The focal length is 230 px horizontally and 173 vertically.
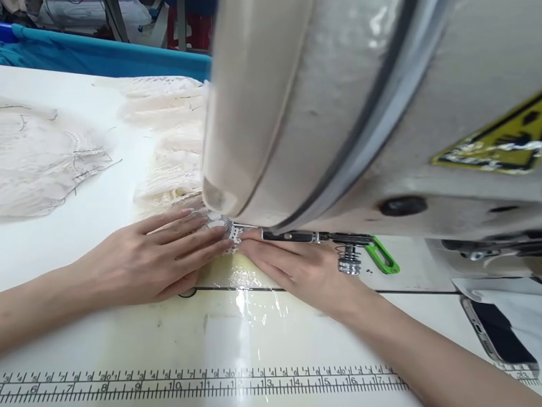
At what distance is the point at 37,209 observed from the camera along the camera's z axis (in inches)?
7.61

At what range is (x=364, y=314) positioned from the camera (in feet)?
0.689

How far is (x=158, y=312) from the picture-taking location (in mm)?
188

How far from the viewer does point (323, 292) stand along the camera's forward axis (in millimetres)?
195

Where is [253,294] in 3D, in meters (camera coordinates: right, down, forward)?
(-0.019, 0.125, 0.229)

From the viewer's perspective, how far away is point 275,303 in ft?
0.764

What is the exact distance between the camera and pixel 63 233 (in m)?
0.210

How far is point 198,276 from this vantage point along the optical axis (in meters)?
0.210

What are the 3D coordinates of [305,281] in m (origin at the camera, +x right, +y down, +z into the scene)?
(0.025, 0.082, 0.187)

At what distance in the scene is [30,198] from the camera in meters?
0.189

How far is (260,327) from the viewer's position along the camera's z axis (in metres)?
0.212
